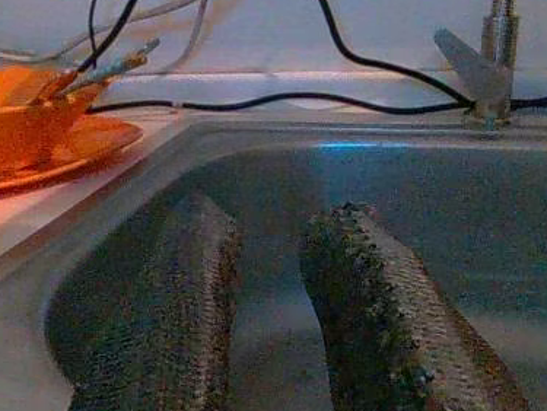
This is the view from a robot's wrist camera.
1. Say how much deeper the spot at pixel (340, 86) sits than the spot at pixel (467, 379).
around 48.8 cm
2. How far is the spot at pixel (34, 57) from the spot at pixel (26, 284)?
around 41.5 cm
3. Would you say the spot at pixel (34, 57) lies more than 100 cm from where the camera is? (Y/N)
N
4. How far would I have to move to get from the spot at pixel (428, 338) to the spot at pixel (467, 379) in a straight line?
around 0.6 cm
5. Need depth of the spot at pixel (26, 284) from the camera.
around 26.7 cm
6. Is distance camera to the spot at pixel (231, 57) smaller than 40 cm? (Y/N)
N
